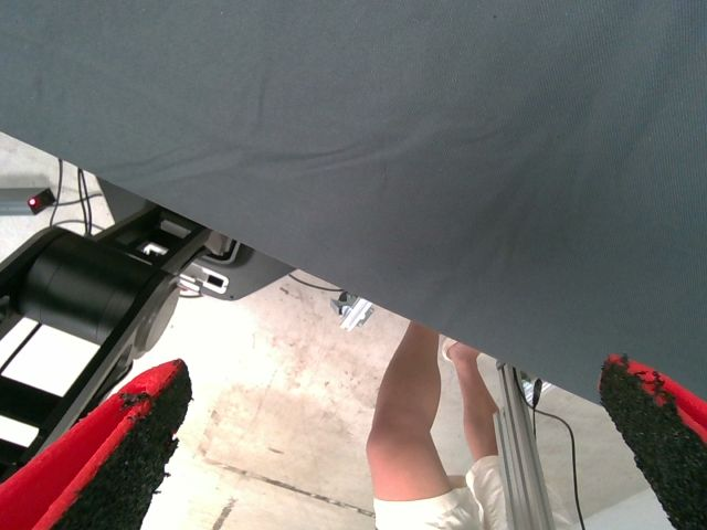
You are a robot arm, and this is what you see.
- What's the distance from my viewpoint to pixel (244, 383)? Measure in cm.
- About 188.1 cm.
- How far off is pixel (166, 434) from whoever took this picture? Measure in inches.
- About 3.4 in.
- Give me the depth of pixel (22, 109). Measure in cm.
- About 24.9 cm.
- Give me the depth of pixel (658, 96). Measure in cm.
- About 20.8 cm.
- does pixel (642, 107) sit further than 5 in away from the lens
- Yes.
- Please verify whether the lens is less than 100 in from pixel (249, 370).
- Yes.
